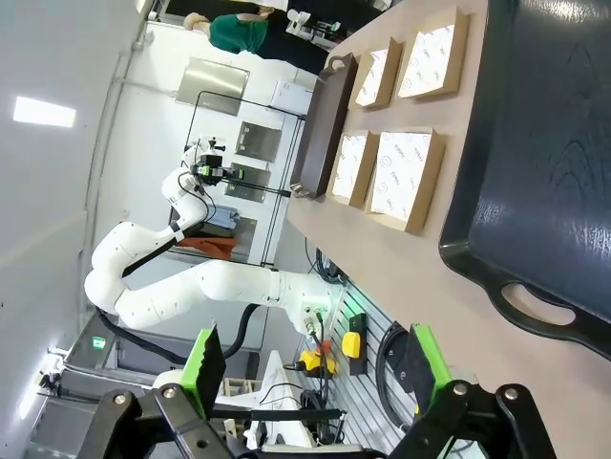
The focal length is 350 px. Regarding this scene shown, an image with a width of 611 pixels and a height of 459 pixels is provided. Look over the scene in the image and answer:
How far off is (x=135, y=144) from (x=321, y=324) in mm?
3680

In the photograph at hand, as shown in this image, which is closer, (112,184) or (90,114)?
(90,114)

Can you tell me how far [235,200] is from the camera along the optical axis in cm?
437.4

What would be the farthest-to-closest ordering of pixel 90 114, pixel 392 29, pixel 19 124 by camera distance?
pixel 90 114, pixel 19 124, pixel 392 29

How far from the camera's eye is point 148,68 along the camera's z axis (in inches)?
137.47

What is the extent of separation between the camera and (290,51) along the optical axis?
257.6 centimetres

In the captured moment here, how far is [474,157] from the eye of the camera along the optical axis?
0.350 metres

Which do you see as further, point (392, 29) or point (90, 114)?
point (90, 114)

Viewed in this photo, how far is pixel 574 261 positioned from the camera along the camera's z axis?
22.7 cm

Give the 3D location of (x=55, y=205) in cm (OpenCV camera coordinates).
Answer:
(-234.8, -30.7, 264.2)

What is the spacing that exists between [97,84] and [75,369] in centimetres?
294.7

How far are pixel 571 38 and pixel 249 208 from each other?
4351mm

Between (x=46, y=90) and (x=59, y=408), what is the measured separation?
9.233 ft

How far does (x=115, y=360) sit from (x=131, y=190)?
2.346m

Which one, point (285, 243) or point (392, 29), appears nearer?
point (392, 29)

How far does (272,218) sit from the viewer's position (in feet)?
14.902

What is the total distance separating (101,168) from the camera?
11.586ft

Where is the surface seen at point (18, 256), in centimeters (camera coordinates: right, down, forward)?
(-230.2, 15.0, 208.3)

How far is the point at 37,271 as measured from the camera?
248.2 cm

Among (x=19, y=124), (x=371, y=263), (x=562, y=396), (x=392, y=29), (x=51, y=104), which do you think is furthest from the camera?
(x=51, y=104)

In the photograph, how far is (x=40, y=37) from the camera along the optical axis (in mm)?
1504

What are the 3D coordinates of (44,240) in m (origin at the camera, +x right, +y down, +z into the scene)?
(-2.398, 0.023, 2.533)

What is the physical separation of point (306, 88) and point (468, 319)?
4139mm
